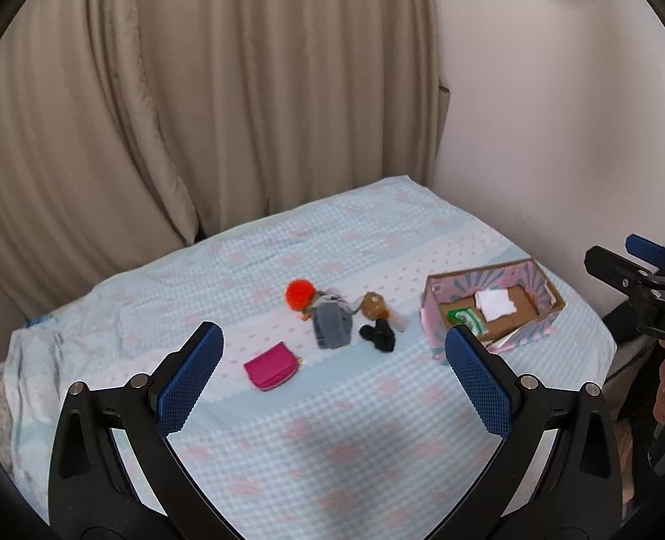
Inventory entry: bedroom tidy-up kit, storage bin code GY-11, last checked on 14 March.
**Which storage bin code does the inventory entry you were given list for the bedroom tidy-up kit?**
The storage bin code listed is GY-11.

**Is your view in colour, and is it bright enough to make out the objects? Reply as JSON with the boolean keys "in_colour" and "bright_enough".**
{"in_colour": true, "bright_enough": true}

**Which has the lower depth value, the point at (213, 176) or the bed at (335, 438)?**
bed at (335, 438)

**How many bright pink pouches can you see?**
I can see one bright pink pouch.

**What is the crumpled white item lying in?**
The crumpled white item is lying in an open box with patterned sides.

